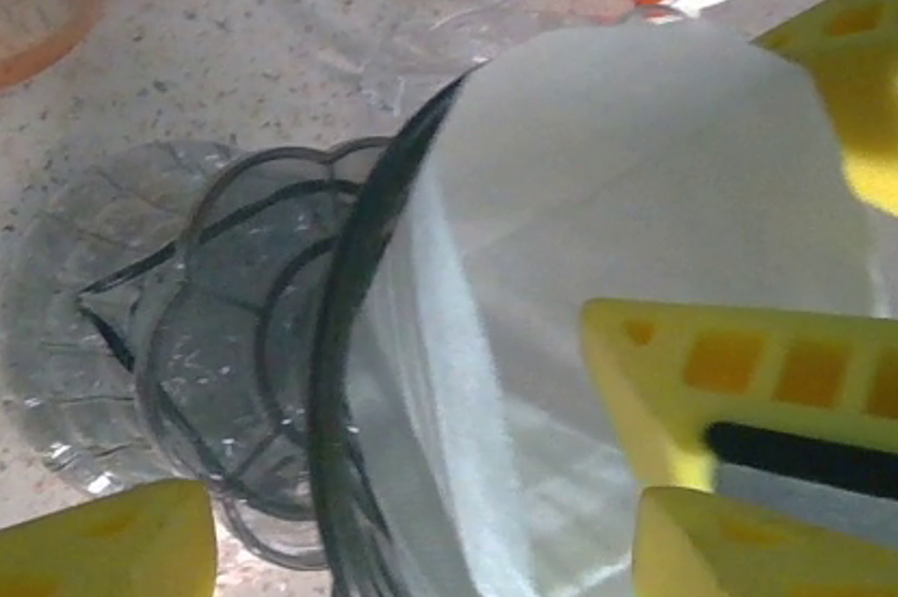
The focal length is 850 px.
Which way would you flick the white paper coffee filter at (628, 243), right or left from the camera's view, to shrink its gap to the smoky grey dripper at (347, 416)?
left
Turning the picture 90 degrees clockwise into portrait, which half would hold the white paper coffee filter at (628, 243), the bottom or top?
bottom
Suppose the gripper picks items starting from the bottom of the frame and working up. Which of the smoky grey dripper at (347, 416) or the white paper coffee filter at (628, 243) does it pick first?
the smoky grey dripper
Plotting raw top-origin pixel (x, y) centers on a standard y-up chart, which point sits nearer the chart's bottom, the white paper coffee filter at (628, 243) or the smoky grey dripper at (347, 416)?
the white paper coffee filter
